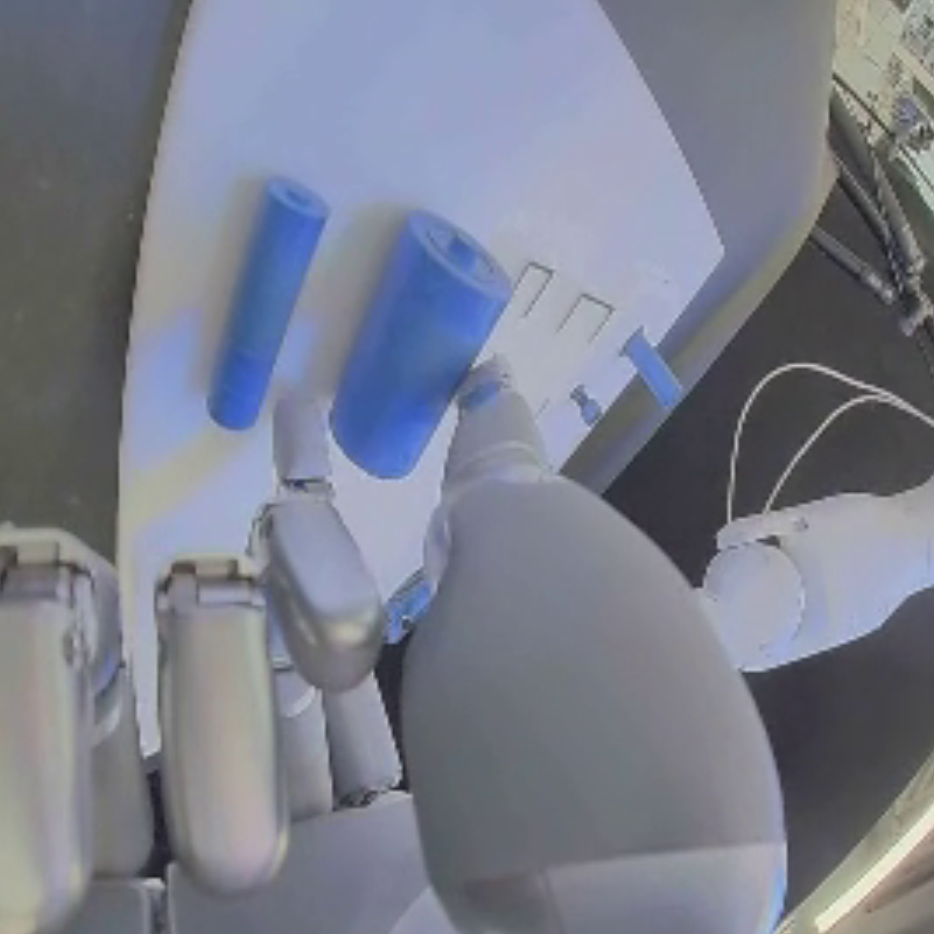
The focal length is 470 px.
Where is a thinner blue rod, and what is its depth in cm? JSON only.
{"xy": [267, 302], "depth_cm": 9.3}
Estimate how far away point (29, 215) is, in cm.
6.3
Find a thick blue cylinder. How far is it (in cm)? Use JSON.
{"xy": [418, 337], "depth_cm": 11.7}
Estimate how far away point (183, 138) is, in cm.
7.1
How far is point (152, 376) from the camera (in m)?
0.103
